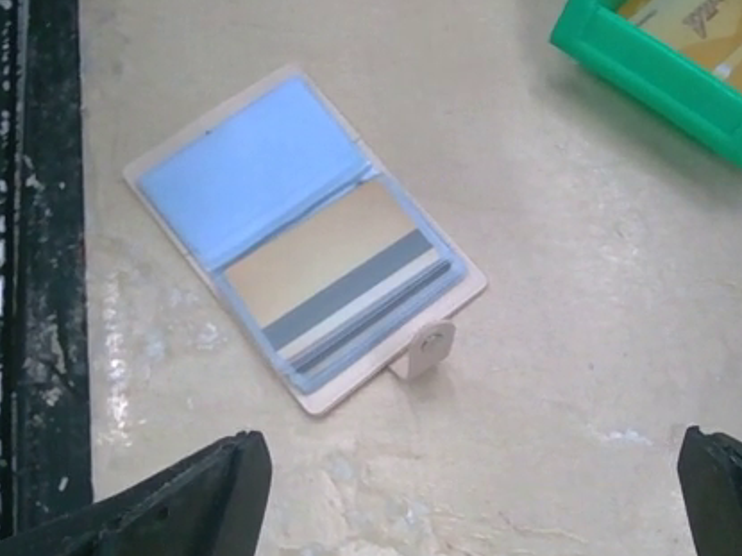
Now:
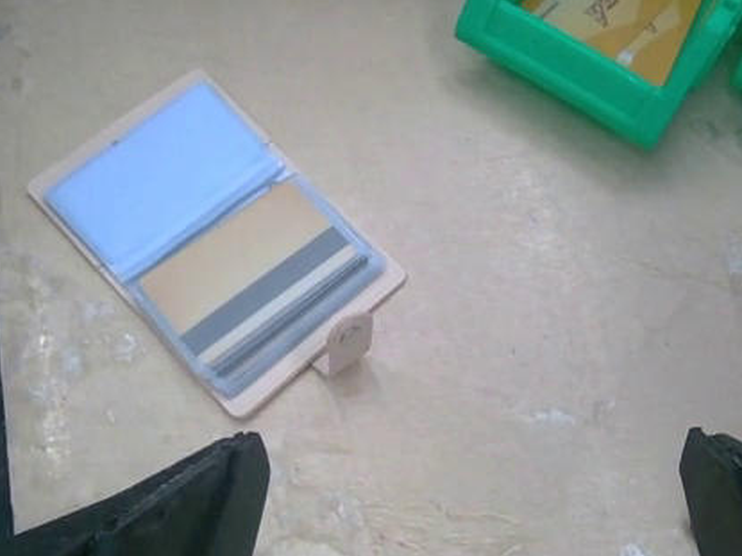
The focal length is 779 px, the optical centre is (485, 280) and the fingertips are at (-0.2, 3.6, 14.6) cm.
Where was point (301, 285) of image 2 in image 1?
[383, 286]
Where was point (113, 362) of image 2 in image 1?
[195, 350]
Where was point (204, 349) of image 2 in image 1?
[285, 344]
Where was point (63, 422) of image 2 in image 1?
[144, 406]
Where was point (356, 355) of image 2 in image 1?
[434, 361]
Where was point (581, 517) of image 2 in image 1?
[652, 542]
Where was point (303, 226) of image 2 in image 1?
[388, 226]
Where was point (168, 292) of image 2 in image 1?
[252, 284]
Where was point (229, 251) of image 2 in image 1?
[314, 247]
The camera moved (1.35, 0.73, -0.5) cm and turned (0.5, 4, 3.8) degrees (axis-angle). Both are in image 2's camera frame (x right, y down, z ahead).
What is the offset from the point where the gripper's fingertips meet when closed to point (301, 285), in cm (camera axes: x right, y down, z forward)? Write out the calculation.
Same point in image 1: (383, 286)
Lens distortion: small
With the camera's turn undone = (383, 286) rotated by (-0.5, -4, -3.8) degrees = (328, 302)
Disparity in x = 328 - 301 = 27 px
Pixels from centre = 328 - 485 = -157 px
Depth = (focal length * move right - pixels from centre * move ahead) / disparity = (779 * 1.35 - (-157) * (-0.5)) / 27 = (1051.65 - 78.5) / 27 = 973.15 / 27 = 36.0 cm
Right of the camera = (x - centre x) * depth / focal length = (301 - 485) * 36.0 / 779 = -8.5 cm
Down from the camera = (y - centre y) * depth / focal length = (285 - 280) * 36.0 / 779 = 0.2 cm
Offset = (right, down, depth) - fingertips = (-8.5, 0.2, 36.0) - (-0.2, 3.6, 14.6) = (-8.3, -3.4, 21.4) cm
If I closed now, would that point be between the fingertips? no
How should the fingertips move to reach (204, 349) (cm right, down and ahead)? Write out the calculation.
Same point in image 1: (285, 344)
Lens distortion: small
With the camera's turn undone = (285, 344) rotated by (-0.5, -4, -3.8) degrees = (231, 367)
Disparity in x = 231 - 204 = 27 px
Pixels from centre = 231 - 485 = -254 px
Depth = (focal length * move right - pixels from centre * move ahead) / disparity = (779 * 1.35 - (-254) * (-0.5)) / 27 = (1051.65 - 127) / 27 = 924.65 / 27 = 34.2 cm
Right of the camera = (x - centre x) * depth / focal length = (204 - 485) * 34.2 / 779 = -12.3 cm
Down from the camera = (y - centre y) * depth / focal length = (349 - 280) * 34.2 / 779 = 3.0 cm
Offset = (right, down, depth) - fingertips = (-12.3, 3.0, 34.2) - (-0.2, 3.6, 14.6) = (-12.1, -0.6, 19.6) cm
If I closed now, would that point be between the fingertips? no
